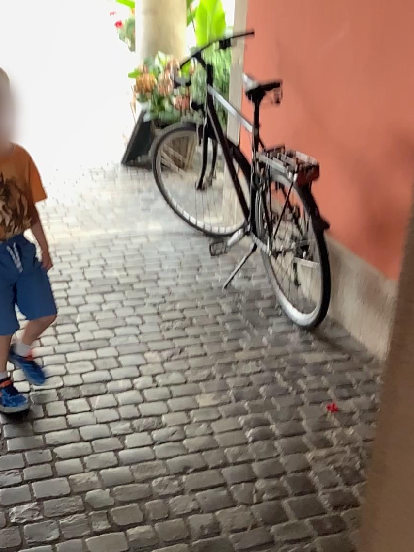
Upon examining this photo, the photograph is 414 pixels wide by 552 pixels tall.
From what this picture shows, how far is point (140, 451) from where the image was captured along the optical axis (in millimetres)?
2500

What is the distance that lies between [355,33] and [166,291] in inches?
55.6

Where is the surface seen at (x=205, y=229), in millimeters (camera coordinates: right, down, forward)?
(-8, -260, 4404)

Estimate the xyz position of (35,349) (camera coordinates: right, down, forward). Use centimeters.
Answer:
(-66, 28, 295)

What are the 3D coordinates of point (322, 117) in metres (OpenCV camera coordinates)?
(0.51, -0.70, 3.49)

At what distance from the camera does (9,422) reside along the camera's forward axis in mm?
2611

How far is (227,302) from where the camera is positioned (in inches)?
142

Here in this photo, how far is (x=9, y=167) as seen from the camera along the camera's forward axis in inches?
96.3

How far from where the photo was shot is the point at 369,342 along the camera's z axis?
10.5 ft

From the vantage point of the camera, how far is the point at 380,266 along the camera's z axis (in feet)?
10.7

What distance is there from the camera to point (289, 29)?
3.72m

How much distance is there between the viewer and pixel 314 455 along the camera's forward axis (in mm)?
2516

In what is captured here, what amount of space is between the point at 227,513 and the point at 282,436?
457 mm

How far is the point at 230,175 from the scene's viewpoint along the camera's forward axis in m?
3.67
